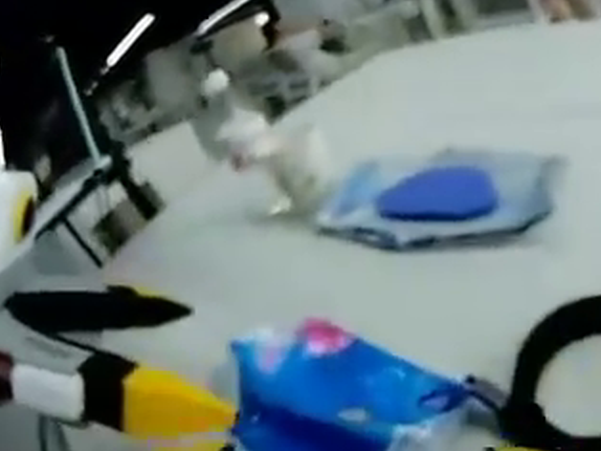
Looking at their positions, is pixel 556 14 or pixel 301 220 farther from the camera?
pixel 556 14

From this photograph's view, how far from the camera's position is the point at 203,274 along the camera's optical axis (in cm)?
43.5

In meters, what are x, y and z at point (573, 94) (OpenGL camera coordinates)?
(0.328, 0.175, -0.401)

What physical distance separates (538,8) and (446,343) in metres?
2.383

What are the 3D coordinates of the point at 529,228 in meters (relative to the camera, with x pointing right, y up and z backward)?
(0.149, 0.001, -0.236)

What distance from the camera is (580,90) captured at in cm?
40.0

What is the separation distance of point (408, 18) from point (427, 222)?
375.4 centimetres

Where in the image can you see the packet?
(332, 406)

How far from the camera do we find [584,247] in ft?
0.698

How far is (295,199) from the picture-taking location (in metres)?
0.420

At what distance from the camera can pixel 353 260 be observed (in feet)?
1.057

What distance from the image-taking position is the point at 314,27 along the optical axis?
3.023 meters

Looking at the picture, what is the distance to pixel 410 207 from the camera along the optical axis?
0.329 m

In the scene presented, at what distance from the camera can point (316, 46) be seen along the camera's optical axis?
9.997 feet

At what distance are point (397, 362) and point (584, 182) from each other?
0.695 feet

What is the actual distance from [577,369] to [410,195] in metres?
0.214

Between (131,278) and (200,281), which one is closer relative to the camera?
(200,281)

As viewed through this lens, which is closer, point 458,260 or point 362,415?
point 362,415
